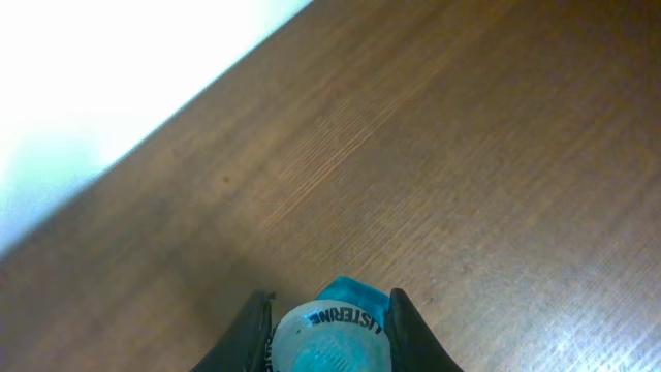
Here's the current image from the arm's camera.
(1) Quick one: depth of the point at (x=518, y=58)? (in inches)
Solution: 12.1 inches
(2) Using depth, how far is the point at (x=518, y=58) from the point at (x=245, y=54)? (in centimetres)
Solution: 26.0 centimetres
